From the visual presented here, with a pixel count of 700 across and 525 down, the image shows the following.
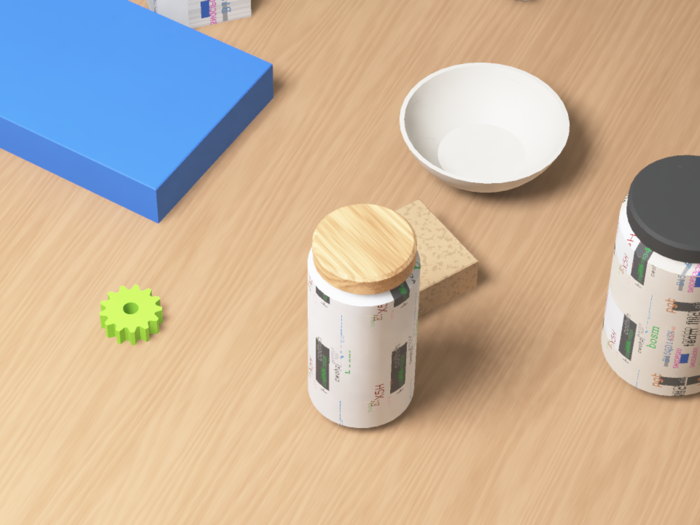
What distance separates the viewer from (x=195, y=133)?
148.9 cm

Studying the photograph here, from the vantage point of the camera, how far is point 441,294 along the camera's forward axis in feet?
4.687

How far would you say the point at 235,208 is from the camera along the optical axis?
4.891ft

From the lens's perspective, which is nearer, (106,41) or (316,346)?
(316,346)

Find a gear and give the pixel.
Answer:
(131, 315)

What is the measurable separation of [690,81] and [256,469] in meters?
0.448

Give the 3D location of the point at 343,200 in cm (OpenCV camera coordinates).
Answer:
(-0.4, -4.1, 149.6)

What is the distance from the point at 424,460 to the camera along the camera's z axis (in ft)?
4.451

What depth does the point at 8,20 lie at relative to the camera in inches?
61.37

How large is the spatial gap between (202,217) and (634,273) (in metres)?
0.312

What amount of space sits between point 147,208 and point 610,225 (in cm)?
30.4

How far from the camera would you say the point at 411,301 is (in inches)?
51.13

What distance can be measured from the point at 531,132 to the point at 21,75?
34.7cm

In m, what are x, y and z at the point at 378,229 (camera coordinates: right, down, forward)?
(0.016, -0.019, 1.291)

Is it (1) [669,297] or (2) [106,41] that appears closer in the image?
(1) [669,297]

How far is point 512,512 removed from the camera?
1333mm

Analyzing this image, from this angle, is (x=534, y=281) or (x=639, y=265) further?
(x=534, y=281)

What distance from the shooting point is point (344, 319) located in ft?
4.235

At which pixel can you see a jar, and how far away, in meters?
(362, 315), 1.285 meters
